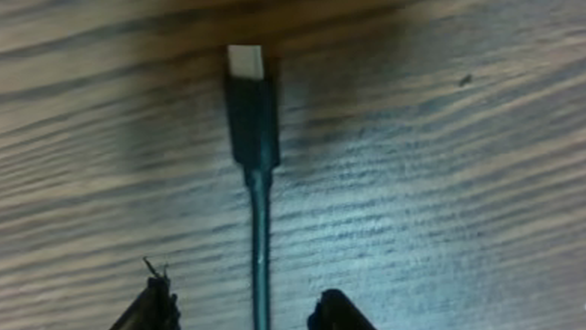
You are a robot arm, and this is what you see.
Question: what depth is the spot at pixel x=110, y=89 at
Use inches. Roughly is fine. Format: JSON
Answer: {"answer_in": 4}

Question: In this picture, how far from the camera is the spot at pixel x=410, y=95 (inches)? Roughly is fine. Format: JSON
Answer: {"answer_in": 4}

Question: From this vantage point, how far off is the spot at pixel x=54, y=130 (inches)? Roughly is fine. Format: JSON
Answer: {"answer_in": 4}

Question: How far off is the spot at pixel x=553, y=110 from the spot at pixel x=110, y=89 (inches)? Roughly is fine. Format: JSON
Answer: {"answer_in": 4}

